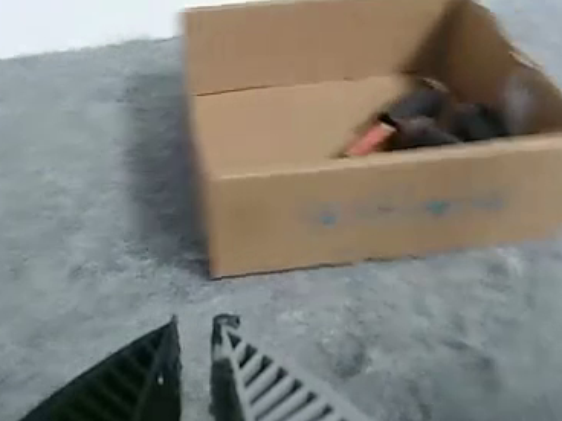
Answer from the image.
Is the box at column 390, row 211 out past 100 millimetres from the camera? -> yes
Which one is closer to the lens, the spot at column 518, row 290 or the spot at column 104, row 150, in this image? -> the spot at column 518, row 290
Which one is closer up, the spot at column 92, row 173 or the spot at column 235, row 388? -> the spot at column 235, row 388
